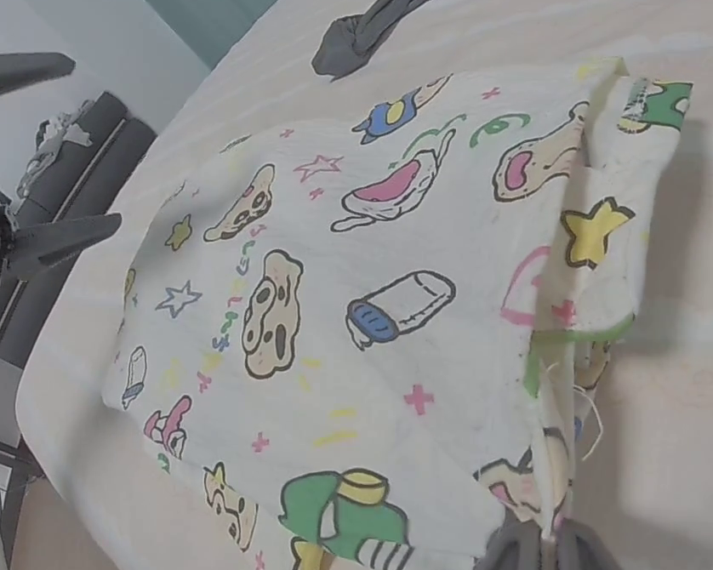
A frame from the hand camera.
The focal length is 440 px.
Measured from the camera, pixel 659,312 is 0.109 metres away.
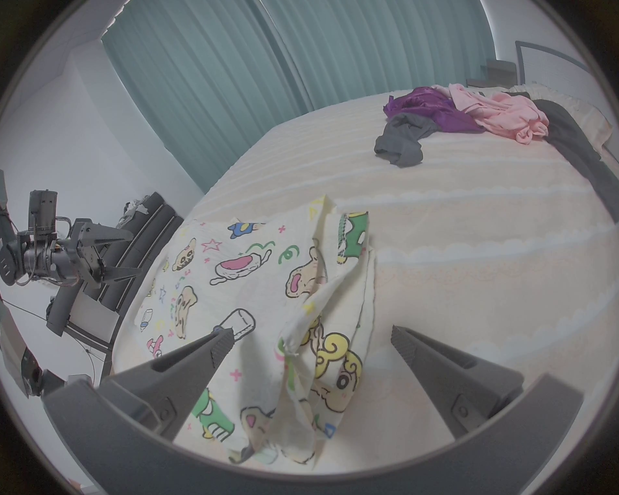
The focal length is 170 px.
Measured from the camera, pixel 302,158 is 0.352 metres away.
